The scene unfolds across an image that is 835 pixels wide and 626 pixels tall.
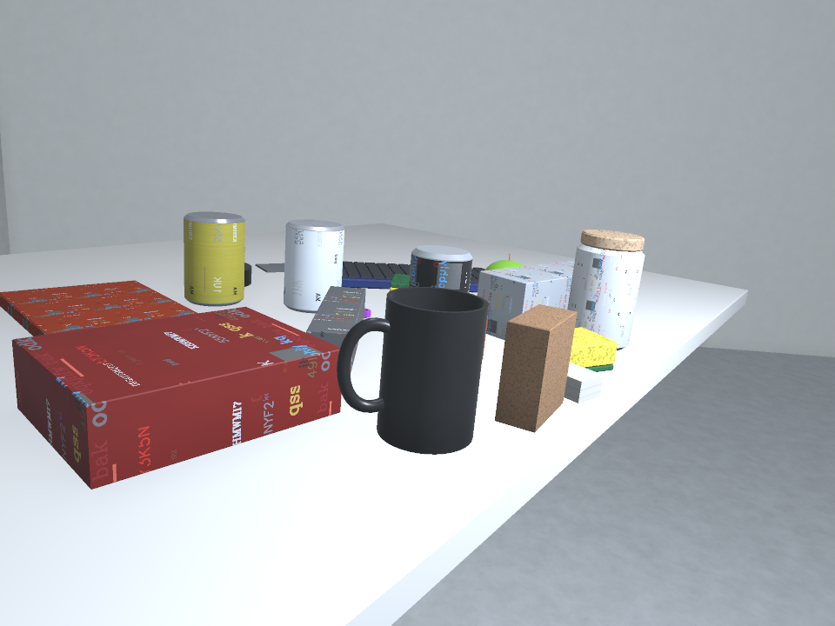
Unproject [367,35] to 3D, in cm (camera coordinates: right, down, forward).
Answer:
(-28.1, -156.4, 358.8)

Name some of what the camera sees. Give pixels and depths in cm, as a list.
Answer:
- box (535, 366): 51.1 cm
- can (311, 263): 78.8 cm

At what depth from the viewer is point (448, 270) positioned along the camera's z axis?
52.6 cm

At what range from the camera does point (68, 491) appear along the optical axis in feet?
1.27

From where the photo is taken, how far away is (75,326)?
636 millimetres

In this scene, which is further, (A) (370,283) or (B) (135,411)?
(A) (370,283)

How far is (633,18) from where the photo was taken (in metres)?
3.59

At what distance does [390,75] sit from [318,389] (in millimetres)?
3449

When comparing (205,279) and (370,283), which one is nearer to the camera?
(205,279)

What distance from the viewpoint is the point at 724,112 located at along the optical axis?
3.73 m

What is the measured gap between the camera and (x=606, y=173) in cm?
381.3

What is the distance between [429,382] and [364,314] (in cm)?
36.2

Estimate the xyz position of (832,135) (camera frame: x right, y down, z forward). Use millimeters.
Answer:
(2461, -1054, 3778)

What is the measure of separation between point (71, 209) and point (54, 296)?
11.647 feet

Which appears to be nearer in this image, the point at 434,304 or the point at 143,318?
the point at 434,304

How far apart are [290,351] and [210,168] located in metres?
3.57

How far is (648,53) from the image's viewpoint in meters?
3.64

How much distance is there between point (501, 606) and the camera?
162.8 centimetres
